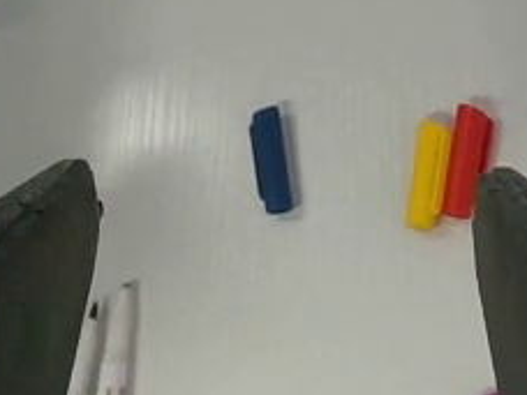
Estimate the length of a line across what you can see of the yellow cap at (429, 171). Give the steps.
Real size ≈ 4.1 cm
Endpoints: (421, 230), (437, 120)
Apparent size = √((437 − 421)² + (230 − 120)²) = 111 px
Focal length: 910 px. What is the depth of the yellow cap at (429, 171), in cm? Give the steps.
Depth = focal length × real size ÷ apparent size = 910 × 4.1 ÷ 111 = 33.6 cm
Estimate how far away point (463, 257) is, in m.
0.333
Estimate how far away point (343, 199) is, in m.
0.354
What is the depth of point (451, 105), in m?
0.352
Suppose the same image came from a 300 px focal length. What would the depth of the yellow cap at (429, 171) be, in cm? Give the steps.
Depth = focal length × real size ÷ apparent size = 300 × 4.1 ÷ 111 = 11.1 cm
